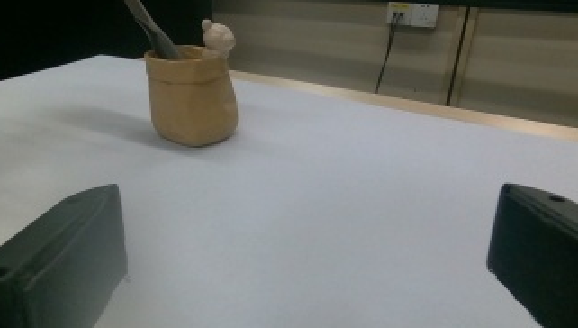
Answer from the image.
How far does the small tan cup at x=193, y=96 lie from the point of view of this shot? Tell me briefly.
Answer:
Looks like 338 mm.
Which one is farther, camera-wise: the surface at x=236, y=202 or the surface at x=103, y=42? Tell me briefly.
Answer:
The farther one is the surface at x=103, y=42.
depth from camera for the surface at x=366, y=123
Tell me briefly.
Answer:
The depth is 411 mm.
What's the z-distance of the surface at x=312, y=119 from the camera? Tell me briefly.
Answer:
Looks like 420 mm.
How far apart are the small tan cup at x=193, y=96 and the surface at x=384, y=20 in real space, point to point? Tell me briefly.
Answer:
About 1264 mm, straight-line.
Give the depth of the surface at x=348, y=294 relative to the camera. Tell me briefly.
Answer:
207 mm.
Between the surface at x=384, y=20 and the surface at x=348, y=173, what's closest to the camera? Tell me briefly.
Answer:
It's the surface at x=348, y=173.
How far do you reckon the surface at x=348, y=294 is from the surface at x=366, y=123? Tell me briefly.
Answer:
Estimated: 237 mm.
